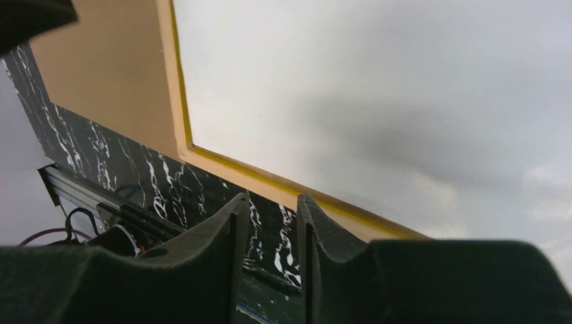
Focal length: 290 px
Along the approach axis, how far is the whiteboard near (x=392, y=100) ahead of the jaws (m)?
0.060 m
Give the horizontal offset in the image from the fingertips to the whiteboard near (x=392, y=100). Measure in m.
right by 0.073 m
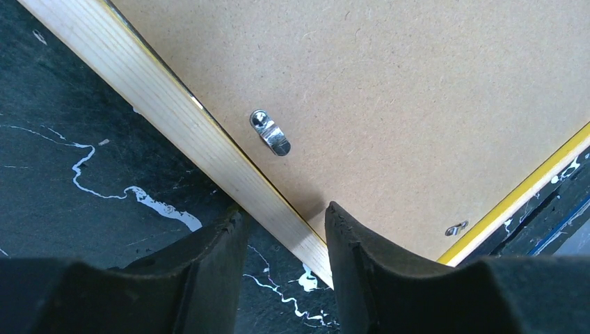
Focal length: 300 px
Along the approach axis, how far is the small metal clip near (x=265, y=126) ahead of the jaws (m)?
0.013 m
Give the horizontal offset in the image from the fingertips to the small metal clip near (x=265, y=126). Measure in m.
left by 0.008 m
